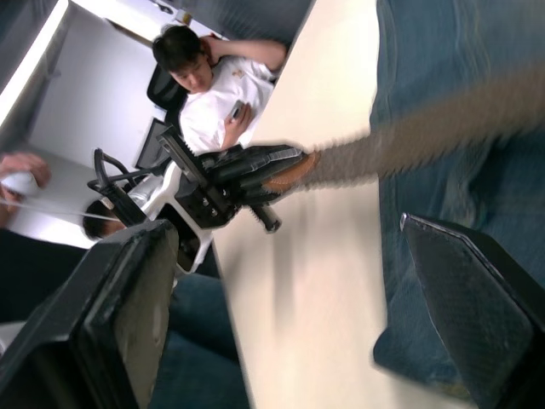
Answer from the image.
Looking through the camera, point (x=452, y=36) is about 233mm away.
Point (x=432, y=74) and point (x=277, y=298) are 236mm apart.
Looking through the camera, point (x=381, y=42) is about 328mm away.
